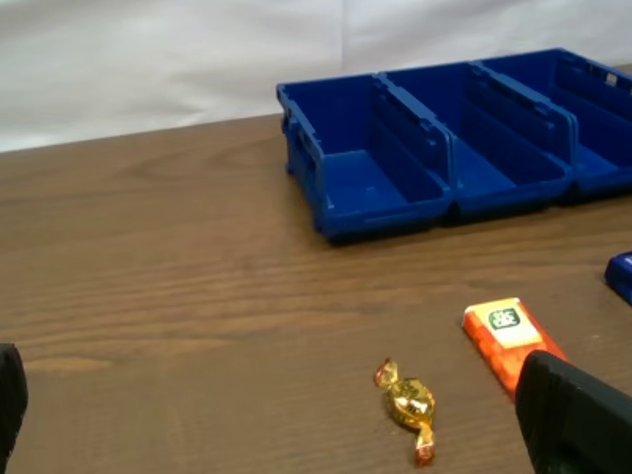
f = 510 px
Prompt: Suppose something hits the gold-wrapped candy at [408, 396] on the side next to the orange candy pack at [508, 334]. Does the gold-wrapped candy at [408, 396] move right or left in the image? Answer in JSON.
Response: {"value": "left"}

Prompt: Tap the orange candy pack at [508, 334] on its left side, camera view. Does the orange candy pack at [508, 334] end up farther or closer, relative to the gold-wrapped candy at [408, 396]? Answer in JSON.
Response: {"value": "farther"}

